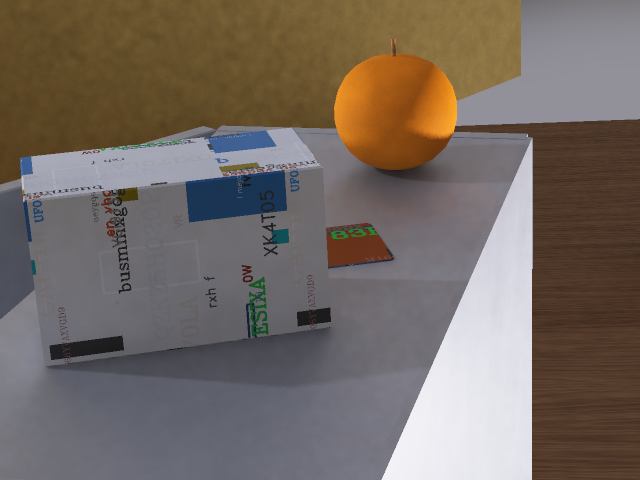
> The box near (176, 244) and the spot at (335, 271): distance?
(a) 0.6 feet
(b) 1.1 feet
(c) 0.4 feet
c
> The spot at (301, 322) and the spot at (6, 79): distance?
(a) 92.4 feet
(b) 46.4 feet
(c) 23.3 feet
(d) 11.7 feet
d
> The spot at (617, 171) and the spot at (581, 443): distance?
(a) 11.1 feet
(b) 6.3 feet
b
